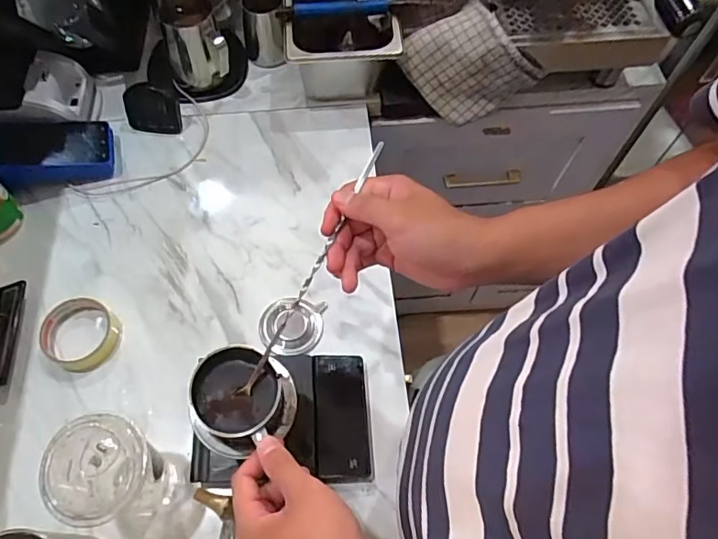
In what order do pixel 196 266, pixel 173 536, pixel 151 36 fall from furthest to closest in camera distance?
pixel 151 36 → pixel 196 266 → pixel 173 536

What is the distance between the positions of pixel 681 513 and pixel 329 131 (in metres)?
0.65

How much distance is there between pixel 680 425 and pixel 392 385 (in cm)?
40.7

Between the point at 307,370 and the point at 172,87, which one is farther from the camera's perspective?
the point at 172,87

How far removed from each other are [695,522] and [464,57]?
0.66 meters

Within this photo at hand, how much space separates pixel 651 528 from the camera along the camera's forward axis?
20.5 cm

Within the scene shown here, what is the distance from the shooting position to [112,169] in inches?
27.28

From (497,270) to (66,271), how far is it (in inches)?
20.91

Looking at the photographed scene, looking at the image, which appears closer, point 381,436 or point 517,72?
point 381,436

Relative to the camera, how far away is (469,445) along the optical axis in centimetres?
31.7

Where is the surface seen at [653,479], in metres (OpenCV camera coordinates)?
(0.111, 0.080, 0.210)

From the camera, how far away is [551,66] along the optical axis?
2.475ft

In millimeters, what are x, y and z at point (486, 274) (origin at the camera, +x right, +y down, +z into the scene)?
(95, 4, 411)

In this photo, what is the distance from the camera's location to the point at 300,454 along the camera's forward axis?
0.53m

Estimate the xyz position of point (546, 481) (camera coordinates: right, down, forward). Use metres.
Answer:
(0.088, 0.100, 0.257)

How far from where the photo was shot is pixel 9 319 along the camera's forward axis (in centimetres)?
59.0

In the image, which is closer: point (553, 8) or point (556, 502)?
point (556, 502)

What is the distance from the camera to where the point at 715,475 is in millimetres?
188

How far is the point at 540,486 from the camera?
25.9 cm

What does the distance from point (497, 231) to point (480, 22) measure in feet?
1.44

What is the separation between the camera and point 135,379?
1.917 ft

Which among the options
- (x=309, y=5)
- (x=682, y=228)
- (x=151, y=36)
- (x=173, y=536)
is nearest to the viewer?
(x=682, y=228)

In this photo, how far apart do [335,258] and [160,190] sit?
387 millimetres
